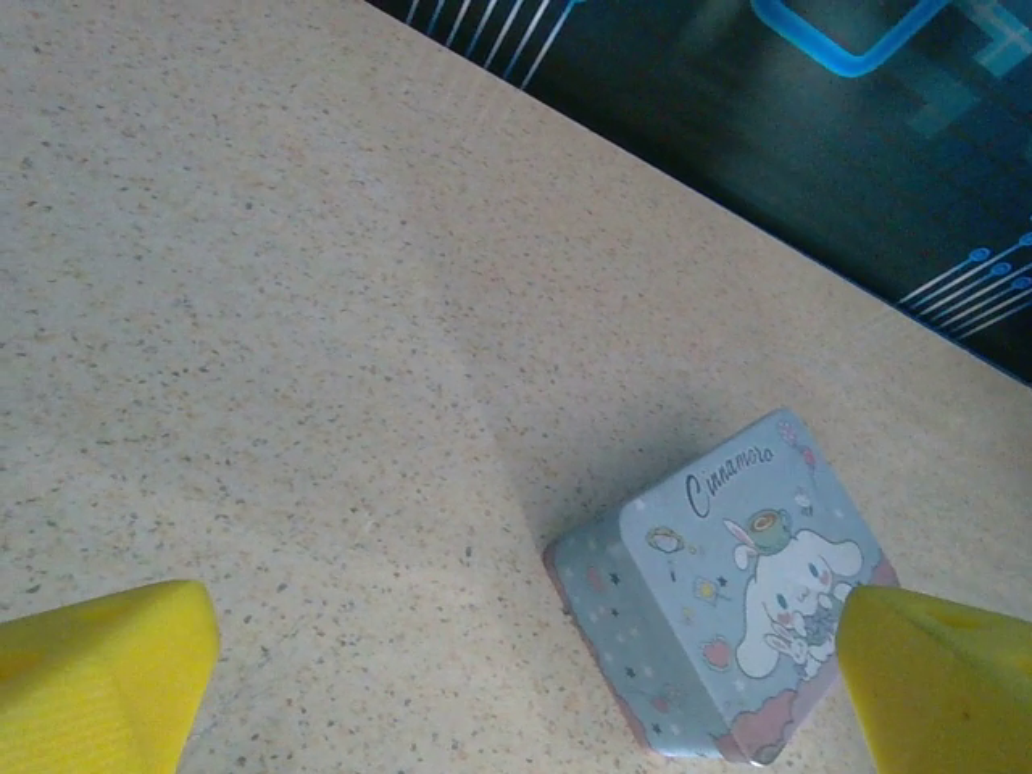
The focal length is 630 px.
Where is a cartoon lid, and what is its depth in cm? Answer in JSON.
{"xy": [750, 547], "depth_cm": 32.5}
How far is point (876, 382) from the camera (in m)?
0.61
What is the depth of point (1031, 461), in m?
0.69
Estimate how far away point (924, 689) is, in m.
0.07
